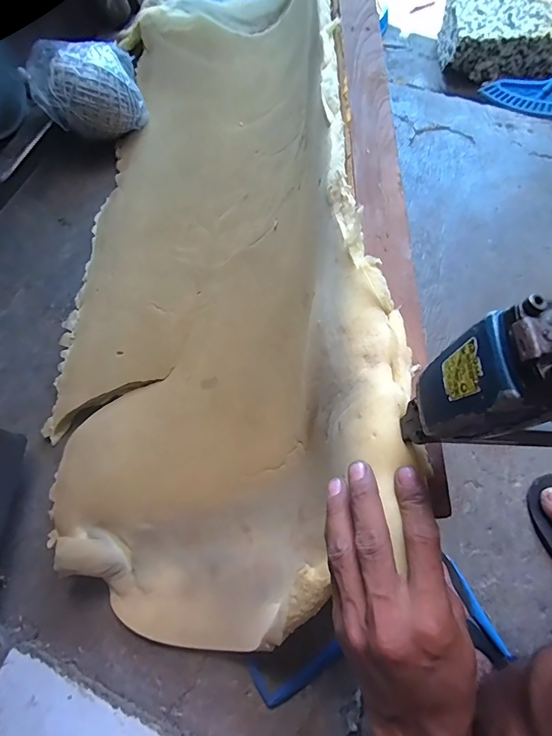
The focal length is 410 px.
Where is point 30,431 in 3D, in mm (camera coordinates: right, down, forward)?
(-374, 97, 620)

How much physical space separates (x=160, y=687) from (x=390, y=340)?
530 mm

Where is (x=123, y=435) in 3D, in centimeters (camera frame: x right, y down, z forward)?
(-23.1, 10.3, 62.0)

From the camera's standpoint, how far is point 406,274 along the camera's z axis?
34.6 centimetres

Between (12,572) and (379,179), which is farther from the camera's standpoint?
(12,572)

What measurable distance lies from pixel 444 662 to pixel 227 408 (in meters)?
0.431

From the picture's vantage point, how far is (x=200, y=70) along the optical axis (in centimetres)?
86.5

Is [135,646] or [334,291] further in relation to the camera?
[135,646]

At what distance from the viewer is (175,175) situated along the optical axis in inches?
30.78

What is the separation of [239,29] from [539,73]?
736 millimetres

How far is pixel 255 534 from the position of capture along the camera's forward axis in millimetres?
530

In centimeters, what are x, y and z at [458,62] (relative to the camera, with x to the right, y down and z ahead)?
(45.1, -75.7, 100.8)

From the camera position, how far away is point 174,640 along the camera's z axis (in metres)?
0.519

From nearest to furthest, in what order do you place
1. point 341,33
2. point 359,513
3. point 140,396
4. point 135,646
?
point 359,513 → point 341,33 → point 135,646 → point 140,396

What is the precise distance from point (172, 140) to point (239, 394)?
1.808 feet

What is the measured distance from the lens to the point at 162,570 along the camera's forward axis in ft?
1.799

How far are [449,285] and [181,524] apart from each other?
576 millimetres

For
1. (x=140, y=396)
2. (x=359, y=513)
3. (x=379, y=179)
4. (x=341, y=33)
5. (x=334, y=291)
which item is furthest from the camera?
(x=140, y=396)

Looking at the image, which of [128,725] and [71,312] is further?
[71,312]

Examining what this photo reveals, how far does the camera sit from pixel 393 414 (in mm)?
293

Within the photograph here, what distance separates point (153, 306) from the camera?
0.683 m

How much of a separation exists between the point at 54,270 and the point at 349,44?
2.004 ft

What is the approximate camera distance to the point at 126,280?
27.67 inches
